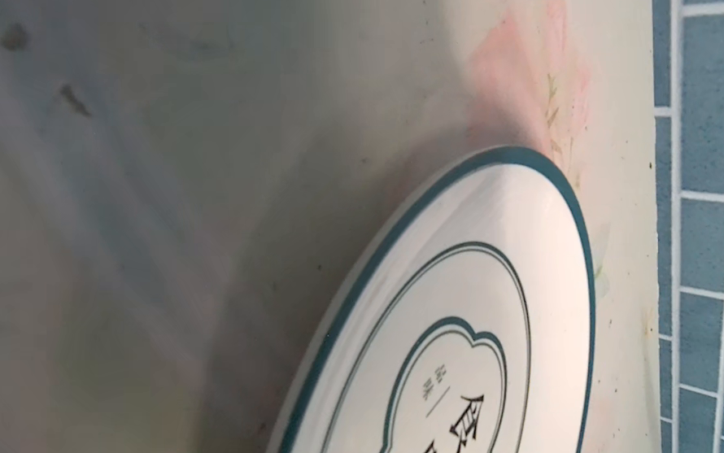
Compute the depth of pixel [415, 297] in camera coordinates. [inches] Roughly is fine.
Roughly 6 inches.
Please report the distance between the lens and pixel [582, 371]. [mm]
Roughly 235 millimetres.
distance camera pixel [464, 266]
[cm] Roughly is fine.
Roughly 16 centimetres.
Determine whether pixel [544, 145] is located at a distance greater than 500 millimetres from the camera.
No.
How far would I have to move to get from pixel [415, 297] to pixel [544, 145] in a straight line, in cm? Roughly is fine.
Roughly 10 centimetres.
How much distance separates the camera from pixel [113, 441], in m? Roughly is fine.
Roughly 0.09 metres.
